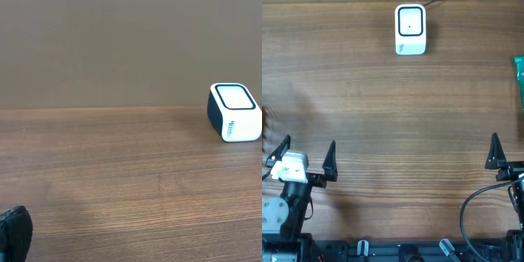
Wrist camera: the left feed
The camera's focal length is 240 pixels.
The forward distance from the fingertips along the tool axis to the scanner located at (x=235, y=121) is 362 mm.
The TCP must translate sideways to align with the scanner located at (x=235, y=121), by 155 mm right.
